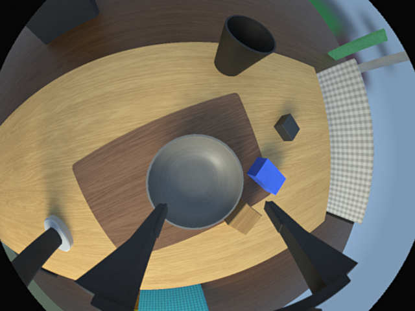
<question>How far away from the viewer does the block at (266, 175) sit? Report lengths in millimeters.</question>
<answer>219 millimeters</answer>
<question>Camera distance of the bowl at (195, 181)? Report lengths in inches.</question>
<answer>8.6 inches</answer>
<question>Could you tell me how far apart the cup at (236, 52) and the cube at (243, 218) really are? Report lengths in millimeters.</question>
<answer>241 millimeters</answer>
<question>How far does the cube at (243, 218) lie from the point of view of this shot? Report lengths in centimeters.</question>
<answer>19.8 centimeters</answer>
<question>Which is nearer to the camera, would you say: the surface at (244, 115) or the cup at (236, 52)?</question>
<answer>the cup at (236, 52)</answer>
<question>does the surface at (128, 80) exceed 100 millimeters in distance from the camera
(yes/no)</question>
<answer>yes</answer>
